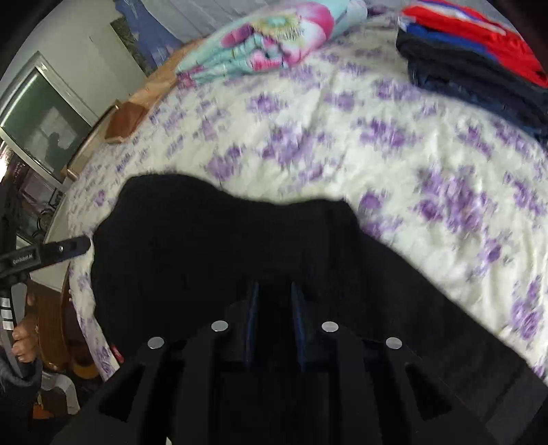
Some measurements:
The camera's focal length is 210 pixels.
**Say how far the surface at 196,220 is from the surface at 383,198. In mm, please. Digits only.**
150

**What's the depth to the surface at 196,220? In mm, please. Digits only.**
170

**The surface at 235,318 or the surface at 171,124, farther from camera?**
surface at 171,124

